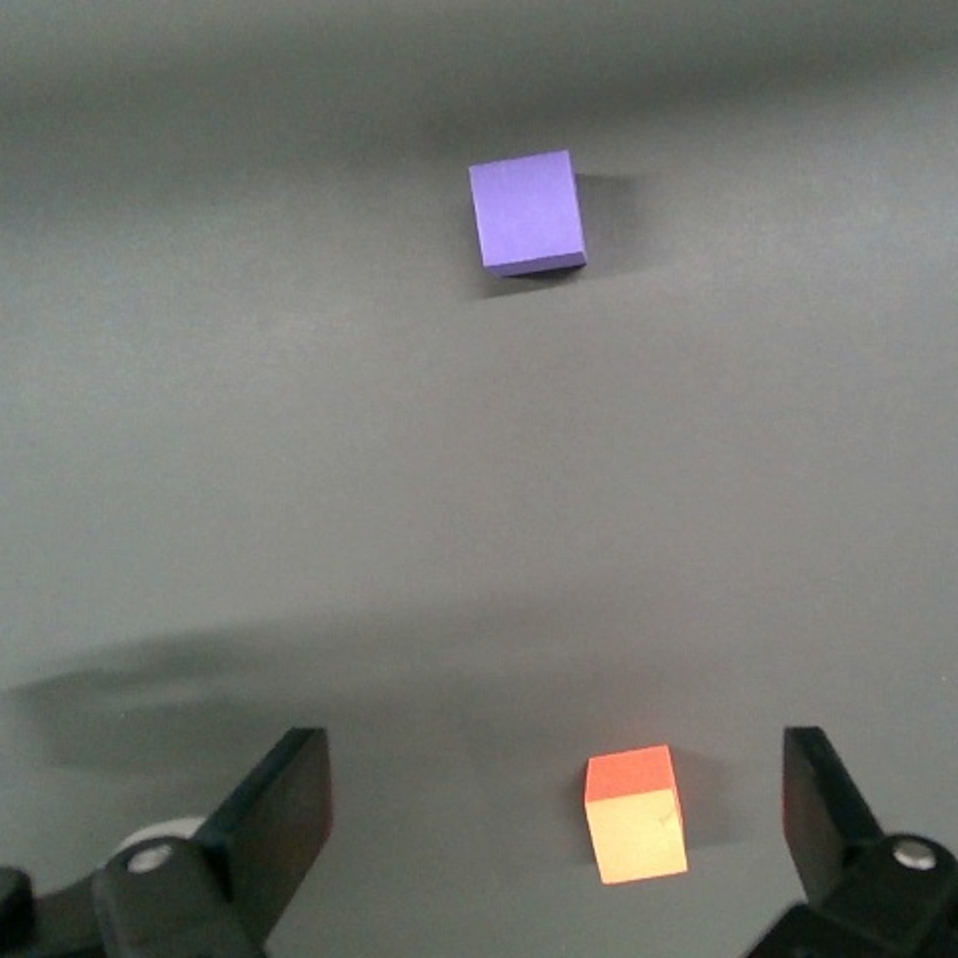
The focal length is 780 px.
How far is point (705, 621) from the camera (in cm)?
55.6
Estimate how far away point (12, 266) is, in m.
0.54
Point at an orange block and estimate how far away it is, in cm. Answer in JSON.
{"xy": [631, 809], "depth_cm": 51.7}
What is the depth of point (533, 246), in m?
0.47
